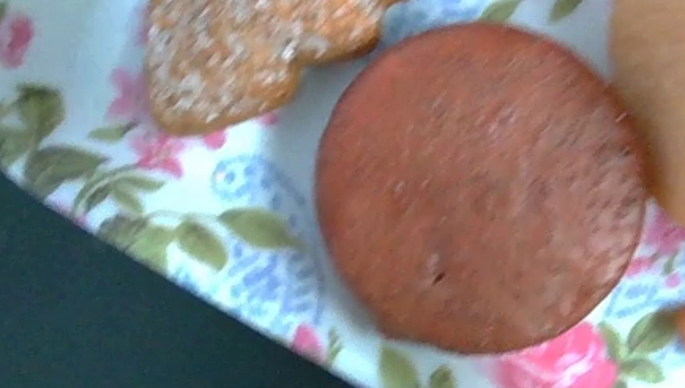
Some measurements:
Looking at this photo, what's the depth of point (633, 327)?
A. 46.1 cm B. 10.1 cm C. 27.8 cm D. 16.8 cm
B.
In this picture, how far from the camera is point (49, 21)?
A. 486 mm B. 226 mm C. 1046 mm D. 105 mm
D.
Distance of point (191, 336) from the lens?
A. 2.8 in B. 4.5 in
B.
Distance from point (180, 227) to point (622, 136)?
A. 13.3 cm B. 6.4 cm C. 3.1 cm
B.
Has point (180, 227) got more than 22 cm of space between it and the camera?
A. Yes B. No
B.
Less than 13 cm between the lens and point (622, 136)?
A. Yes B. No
A.
